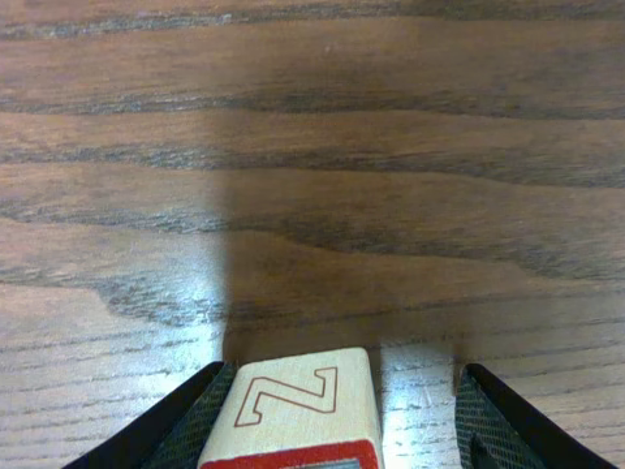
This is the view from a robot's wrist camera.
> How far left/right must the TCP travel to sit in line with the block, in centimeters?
left 0.6
